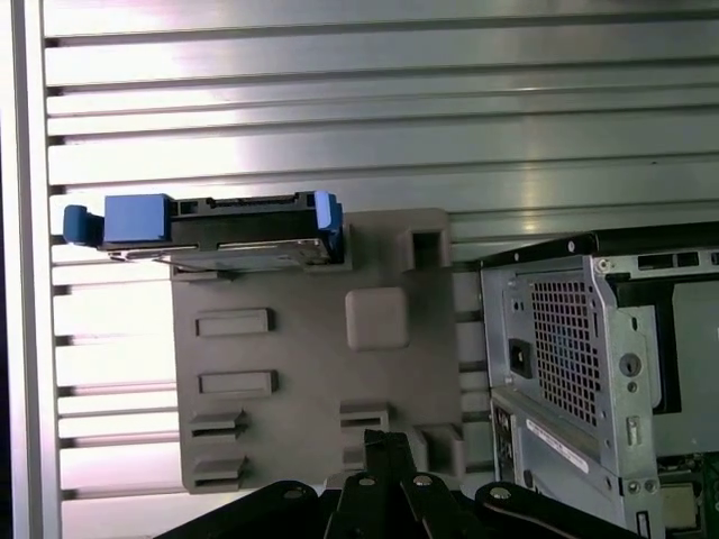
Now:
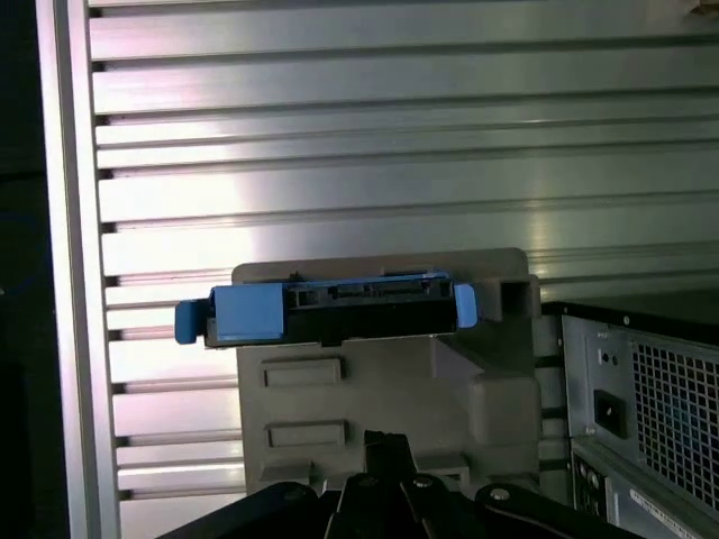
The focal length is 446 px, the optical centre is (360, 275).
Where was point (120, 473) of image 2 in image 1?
[62, 421]
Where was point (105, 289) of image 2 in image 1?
[52, 246]
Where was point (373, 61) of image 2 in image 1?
[304, 38]
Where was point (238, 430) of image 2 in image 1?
[174, 382]
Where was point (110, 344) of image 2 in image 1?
[55, 298]
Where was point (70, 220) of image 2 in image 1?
[22, 183]
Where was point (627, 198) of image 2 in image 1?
[544, 162]
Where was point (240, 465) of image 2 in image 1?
[175, 413]
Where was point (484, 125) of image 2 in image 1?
[407, 95]
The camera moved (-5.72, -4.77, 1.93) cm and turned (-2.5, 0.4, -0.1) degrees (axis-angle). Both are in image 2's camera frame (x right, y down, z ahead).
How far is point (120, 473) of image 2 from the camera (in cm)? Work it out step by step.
Match in image 1: (62, 421)
Lens distortion: small
With the camera's turn undone = (62, 421) rotated by (2.5, -0.4, 0.1) degrees = (61, 400)
Disparity in y = 400 - 473 = -73 px
Pixels from centre = 400 - 275 = 125 px
Depth = (focal length · move down - pixels from centre · move ahead) / disparity = (446 · (-4.77) - 125 · 1.93) / (-73) = (-2127.42 - 241.25) / (-73) = -2368.67 / (-73) = 32.4 cm
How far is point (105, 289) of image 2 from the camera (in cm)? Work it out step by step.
Match in image 1: (52, 246)
Lens distortion: small
With the camera's turn undone = (52, 246) rotated by (2.5, -0.4, 0.1) degrees = (46, 226)
Disparity in y = 226 - 289 = -63 px
Pixels from centre = 226 - 275 = -49 px
Depth = (focal length · move down - pixels from centre · move ahead) / disparity = (446 · (-4.77) - (-49) · 1.93) / (-63) = (-2127.42 - (-94.57)) / (-63) = -2032.85 / (-63) = 32.3 cm
